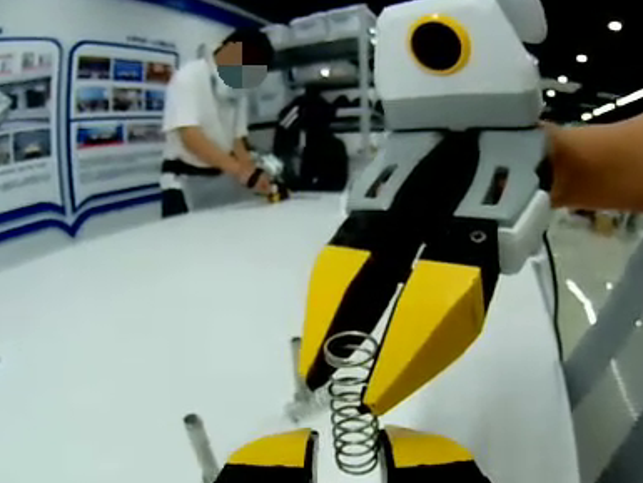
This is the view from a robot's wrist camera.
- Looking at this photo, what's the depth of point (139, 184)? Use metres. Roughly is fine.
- ~2.26 m.
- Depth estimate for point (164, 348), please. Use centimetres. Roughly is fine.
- ~36 cm.
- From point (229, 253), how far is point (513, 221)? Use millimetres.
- ~684 mm.
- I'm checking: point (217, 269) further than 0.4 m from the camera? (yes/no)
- Yes.
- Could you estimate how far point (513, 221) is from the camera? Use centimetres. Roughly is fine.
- ~10 cm.
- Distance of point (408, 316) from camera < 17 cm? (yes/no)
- Yes.
